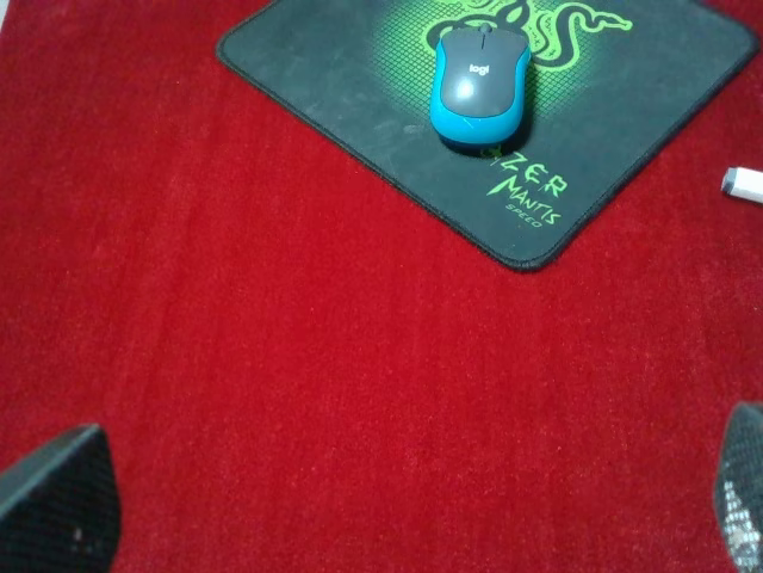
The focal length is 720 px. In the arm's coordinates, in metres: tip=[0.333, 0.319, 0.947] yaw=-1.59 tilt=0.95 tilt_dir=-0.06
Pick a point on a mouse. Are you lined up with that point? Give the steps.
Mouse: at (481, 60)
Spot straight below the gripper: below the picture
Offset right in the picture ≈ 0.061 m
Offset up in the picture ≈ 0.295 m
Picture right, in the arm's axes = (cos(yaw), sin(yaw)) = (cos(-1.59), sin(-1.59)) = (-0.019, -1.000)
Picture up, in the arm's axes = (-sin(yaw), cos(yaw)) = (1.000, -0.019)
Move = offset right * picture right + offset up * picture up = 0.061 * (-0.019, -1.000) + 0.295 * (1.000, -0.019) = (0.294, -0.067) m
New position = tip + move = (0.333, 0.319) + (0.294, -0.067) = (0.627, 0.252) m
Distance to move = sqrt(0.294^2 + (-0.067)^2) = 0.302 m
Lined up (within 0.02 m)? 0.302 >= 0.02, so no
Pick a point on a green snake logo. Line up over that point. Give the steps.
Green snake logo: at (550, 30)
Spot straight below the gripper: below the picture
Offset right in the picture ≈ 0.117 m
Offset up in the picture ≈ 0.360 m
Picture right, in the arm's axes = (cos(yaw), sin(yaw)) = (cos(-1.59), sin(-1.59)) = (-0.019, -1.000)
Picture up, in the arm's axes = (-sin(yaw), cos(yaw)) = (1.000, -0.019)
Move = offset right * picture right + offset up * picture up = 0.117 * (-0.019, -1.000) + 0.360 * (1.000, -0.019) = (0.358, -0.124) m
New position = tip + move = (0.333, 0.319) + (0.358, -0.124) = (0.691, 0.195) m
Distance to move = sqrt(0.358^2 + (-0.124)^2) = 0.379 m
Lined up before the move (within 0.02 m)? 0.379 >= 0.02, so no
